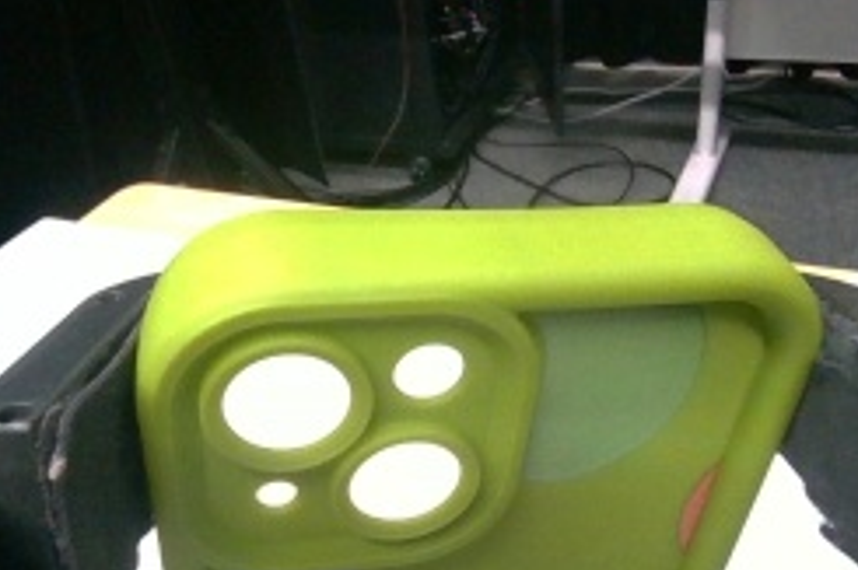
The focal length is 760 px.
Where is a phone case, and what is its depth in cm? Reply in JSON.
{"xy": [467, 396], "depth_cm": 7.7}
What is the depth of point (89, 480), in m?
0.069
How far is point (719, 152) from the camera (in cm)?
172.1
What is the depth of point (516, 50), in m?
2.050
